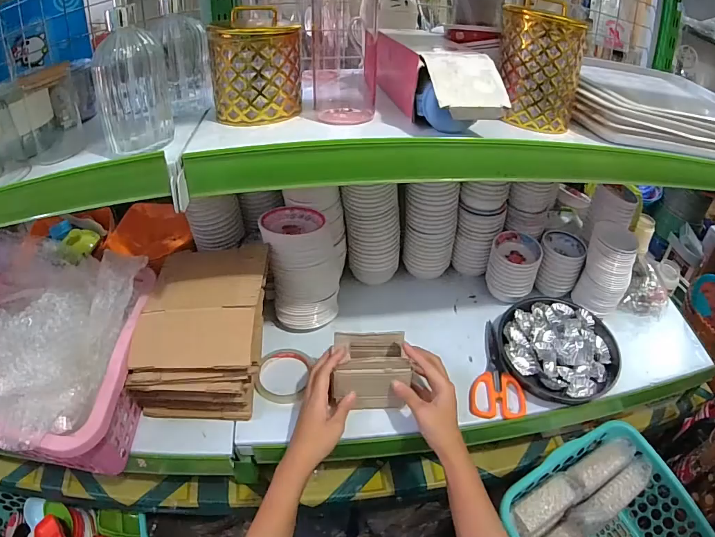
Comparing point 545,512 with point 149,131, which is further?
point 545,512

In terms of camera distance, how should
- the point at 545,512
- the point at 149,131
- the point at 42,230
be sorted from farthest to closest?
the point at 42,230 > the point at 545,512 > the point at 149,131

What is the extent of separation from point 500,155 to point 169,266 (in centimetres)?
45.9

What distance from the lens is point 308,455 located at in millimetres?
458

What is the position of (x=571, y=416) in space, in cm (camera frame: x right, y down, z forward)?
(37.6, 25.5, 64.1)

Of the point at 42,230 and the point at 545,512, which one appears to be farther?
the point at 42,230

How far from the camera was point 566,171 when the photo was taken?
0.413 m

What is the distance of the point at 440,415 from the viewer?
488mm

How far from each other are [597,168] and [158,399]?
614 mm

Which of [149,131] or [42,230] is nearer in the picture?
[149,131]

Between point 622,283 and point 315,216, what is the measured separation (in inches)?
21.18

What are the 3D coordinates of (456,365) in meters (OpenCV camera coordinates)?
(0.152, 0.148, 0.628)

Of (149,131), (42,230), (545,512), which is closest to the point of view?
(149,131)

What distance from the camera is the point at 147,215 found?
28.07 inches

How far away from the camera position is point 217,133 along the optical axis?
40.6 cm

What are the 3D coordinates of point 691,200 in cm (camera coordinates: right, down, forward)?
(231.8, -48.2, 223.8)

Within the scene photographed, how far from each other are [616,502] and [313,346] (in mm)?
566

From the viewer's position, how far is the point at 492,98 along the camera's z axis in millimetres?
357

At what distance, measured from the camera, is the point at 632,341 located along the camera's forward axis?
65.4 cm

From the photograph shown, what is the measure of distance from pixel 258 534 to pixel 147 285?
359 millimetres

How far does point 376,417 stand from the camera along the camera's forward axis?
0.558 meters

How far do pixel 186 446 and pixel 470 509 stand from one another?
1.219 ft

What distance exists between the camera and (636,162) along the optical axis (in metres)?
0.409
